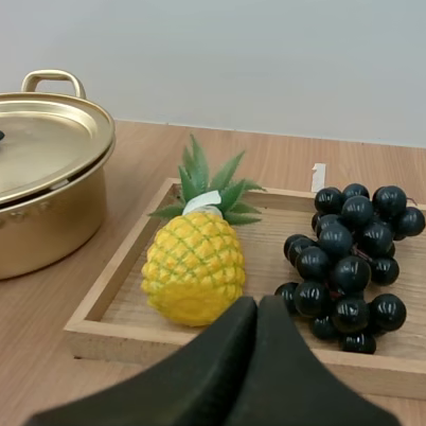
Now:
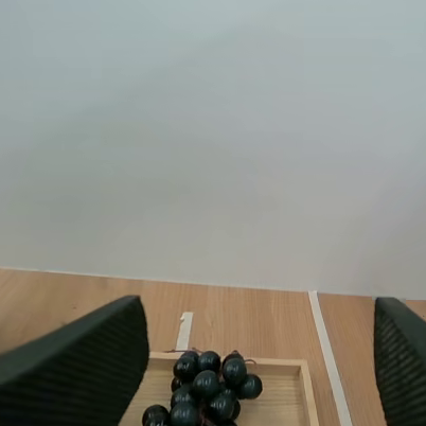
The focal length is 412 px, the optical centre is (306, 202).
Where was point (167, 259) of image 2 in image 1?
[294, 108]
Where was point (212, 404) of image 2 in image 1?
[366, 233]
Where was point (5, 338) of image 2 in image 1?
[139, 177]
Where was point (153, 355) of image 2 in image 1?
[288, 193]
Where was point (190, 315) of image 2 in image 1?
[322, 166]
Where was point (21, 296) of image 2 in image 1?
[151, 143]
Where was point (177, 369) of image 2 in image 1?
[319, 201]
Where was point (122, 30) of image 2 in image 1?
out of view
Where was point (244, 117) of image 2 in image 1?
out of view
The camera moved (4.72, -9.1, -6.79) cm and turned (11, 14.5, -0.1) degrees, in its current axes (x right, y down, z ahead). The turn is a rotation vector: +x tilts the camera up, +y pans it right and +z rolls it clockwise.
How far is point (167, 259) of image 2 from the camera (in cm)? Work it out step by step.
Match in image 1: (294, 108)
Lens distortion: small
With the camera's turn undone = (294, 108) rotated by (-11, -14.5, 0.1) degrees = (188, 187)
Parallax in y = 187 - 259 = -72 px
Pixels from centre = 187 - 202 = -15 px
Depth = (focal length * move down - pixels from centre * move ahead) / parallax = (412 * (-9.1) - (-15) * (-6.79)) / (-72) = (-3749.2 - 101.85) / (-72) = -3851.05 / (-72) = 53.5 cm
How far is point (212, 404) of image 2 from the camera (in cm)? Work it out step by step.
Match in image 1: (366, 233)
Lens distortion: small
With the camera's turn undone = (366, 233) rotated by (-11, -14.5, 0.1) degrees = (261, 315)
Parallax in y = 315 - 404 = -89 px
Pixels from centre = 315 - 202 = 113 px
Depth = (focal length * move down - pixels from centre * move ahead) / parallax = (412 * (-9.1) - 113 * (-6.79)) / (-89) = (-3749.2 - (-767.27)) / (-89) = -2981.93 / (-89) = 33.5 cm
